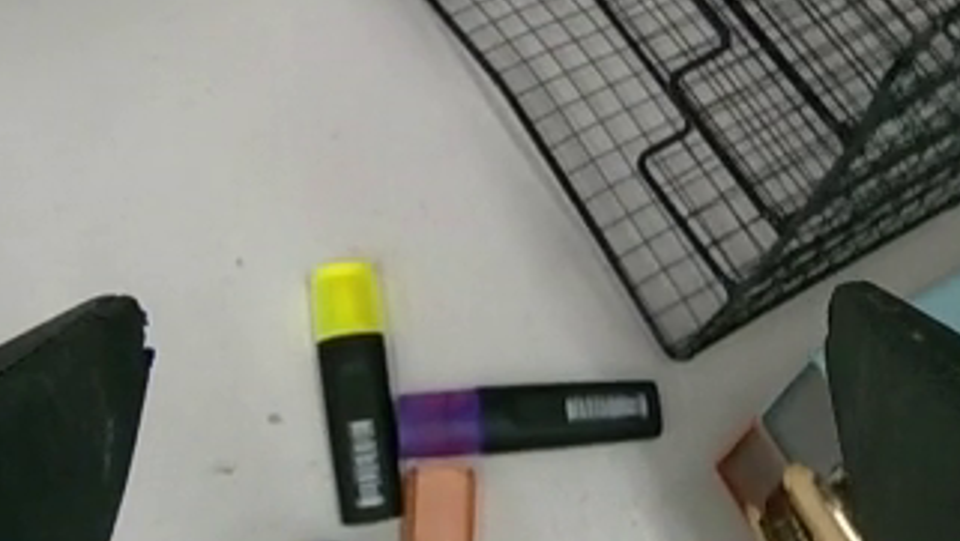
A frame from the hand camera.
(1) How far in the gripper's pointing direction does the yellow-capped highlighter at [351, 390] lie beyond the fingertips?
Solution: Something like 5.8 in.
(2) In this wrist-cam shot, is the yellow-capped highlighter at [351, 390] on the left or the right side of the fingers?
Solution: Left, that's it.
